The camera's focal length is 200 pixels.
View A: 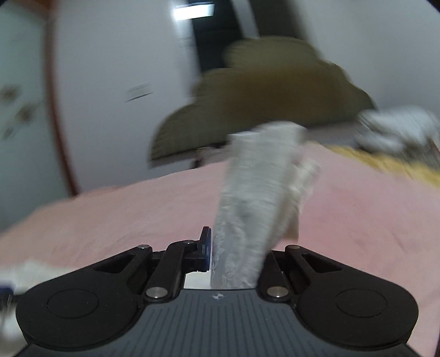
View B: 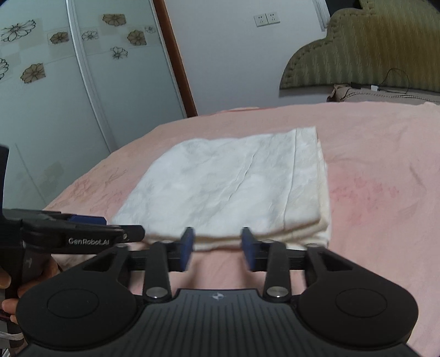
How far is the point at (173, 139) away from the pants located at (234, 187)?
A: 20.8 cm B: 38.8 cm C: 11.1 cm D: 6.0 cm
B
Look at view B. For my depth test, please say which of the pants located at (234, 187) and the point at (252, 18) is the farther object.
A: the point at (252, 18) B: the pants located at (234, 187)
A
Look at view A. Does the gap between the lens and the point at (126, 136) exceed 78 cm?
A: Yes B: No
A
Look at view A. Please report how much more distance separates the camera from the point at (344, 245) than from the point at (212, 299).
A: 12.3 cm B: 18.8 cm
B
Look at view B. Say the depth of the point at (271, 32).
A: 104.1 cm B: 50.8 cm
A
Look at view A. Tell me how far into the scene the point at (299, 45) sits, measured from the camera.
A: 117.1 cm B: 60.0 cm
A
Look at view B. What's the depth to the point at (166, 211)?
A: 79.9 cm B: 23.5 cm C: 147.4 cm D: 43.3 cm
B
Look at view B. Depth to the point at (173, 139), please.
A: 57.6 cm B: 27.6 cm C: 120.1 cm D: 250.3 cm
A
